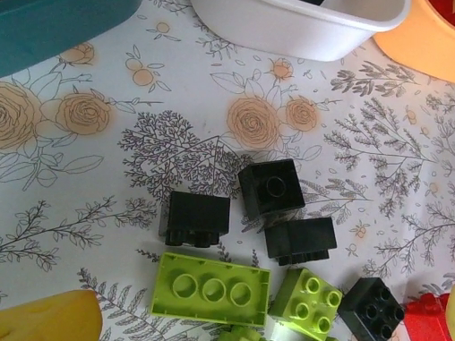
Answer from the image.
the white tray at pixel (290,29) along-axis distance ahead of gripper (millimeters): 181
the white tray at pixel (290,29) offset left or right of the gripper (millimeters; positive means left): -14
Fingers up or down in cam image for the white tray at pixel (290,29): up
